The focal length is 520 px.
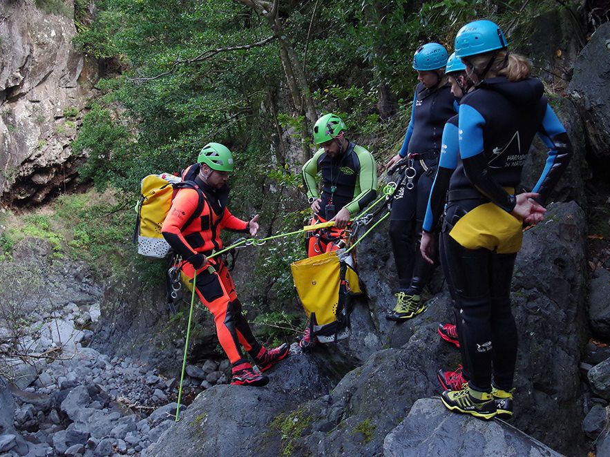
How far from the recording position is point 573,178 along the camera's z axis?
5358 millimetres

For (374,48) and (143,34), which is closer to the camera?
(374,48)

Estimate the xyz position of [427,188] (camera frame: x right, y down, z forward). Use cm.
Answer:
(114, -37, 486)

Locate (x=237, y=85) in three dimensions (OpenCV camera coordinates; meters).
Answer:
(-1.44, -3.08, 11.23)

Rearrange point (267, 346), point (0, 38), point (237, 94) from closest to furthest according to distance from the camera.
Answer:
point (267, 346)
point (237, 94)
point (0, 38)

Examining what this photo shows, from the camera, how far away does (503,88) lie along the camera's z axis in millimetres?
2760

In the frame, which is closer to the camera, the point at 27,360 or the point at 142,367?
the point at 27,360

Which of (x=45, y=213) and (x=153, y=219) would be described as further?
(x=45, y=213)

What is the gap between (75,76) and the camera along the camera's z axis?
79.7 ft

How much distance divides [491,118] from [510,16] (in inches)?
186

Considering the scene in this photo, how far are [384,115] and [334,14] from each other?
1884mm

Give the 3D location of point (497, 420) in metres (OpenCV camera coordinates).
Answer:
(1.11, 1.12, 3.03)

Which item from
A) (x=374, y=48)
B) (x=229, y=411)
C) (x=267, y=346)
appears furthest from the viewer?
(x=267, y=346)

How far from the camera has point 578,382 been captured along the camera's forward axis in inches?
163

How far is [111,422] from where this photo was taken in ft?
28.0

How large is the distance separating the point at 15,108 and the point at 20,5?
14.4 feet

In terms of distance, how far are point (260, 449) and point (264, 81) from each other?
29.8ft

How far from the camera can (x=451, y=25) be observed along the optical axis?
21.7 ft

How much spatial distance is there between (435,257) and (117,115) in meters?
16.5

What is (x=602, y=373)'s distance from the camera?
400cm

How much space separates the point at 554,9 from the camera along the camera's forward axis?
6.27 m

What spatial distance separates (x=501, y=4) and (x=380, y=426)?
616 cm

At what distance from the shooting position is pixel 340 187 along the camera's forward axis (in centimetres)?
601
